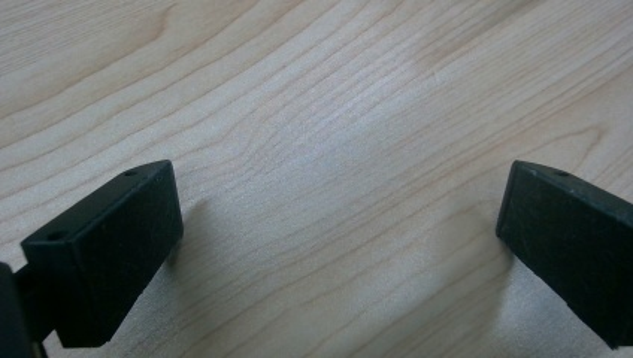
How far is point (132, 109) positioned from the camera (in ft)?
0.462

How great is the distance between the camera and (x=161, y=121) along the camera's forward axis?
140mm

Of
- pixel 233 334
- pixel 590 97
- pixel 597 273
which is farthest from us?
pixel 590 97

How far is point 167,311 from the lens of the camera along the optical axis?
122mm

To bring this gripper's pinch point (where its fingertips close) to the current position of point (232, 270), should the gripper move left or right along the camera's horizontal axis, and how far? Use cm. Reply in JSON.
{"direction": "left", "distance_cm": 4.3}

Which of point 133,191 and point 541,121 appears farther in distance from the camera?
point 541,121

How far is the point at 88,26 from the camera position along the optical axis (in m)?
0.151

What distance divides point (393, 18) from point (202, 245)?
0.446 ft

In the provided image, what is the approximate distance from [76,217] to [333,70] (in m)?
0.116

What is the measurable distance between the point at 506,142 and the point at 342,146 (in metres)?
0.073

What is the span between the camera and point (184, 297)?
0.406 ft

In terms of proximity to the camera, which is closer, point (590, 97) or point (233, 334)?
point (233, 334)

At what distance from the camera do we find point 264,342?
0.397 feet

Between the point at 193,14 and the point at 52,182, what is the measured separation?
0.097 metres

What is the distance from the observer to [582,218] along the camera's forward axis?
70mm

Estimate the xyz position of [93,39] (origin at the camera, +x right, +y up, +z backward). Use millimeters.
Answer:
(-104, 65, -149)

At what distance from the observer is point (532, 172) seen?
3.31 inches

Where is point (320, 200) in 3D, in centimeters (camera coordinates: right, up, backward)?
(0.1, -0.9, -13.4)

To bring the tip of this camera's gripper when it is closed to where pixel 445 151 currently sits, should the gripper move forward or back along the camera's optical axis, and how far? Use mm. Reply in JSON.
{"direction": "forward", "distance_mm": 27}

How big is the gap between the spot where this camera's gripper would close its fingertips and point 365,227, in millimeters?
24

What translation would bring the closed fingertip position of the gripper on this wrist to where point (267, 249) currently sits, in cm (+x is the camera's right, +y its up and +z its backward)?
(-2.9, -2.1, -1.5)

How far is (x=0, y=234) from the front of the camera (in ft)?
0.416

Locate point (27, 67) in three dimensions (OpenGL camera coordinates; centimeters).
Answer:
(-13.0, 5.0, -14.4)

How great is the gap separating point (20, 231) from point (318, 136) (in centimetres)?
12.5

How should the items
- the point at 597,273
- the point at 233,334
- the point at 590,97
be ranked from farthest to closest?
the point at 590,97 > the point at 233,334 > the point at 597,273

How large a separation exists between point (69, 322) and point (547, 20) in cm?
21.6

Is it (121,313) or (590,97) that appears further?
(590,97)
